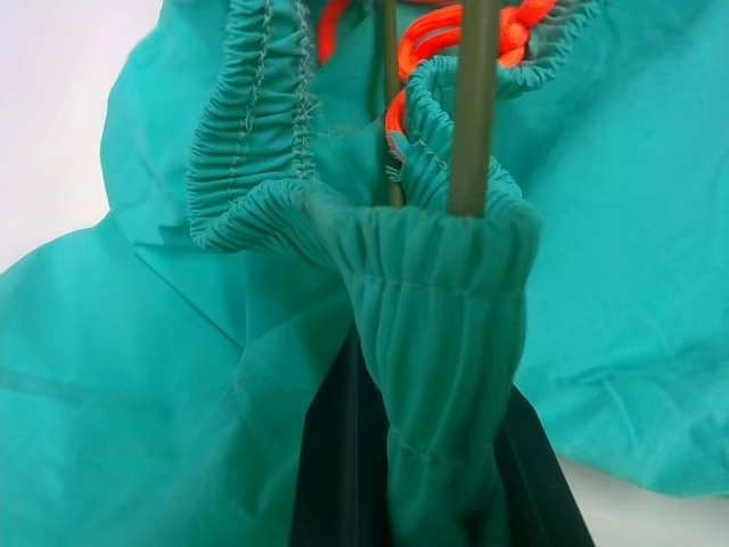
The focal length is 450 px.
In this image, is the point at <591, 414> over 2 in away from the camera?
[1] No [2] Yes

[2]

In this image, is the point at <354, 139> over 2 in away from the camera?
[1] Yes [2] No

[1]

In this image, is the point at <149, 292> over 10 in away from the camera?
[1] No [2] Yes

[1]

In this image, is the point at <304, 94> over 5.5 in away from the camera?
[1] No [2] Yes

[1]

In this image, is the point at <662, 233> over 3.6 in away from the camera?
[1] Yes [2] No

[1]

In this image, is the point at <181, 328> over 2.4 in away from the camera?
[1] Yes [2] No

[1]

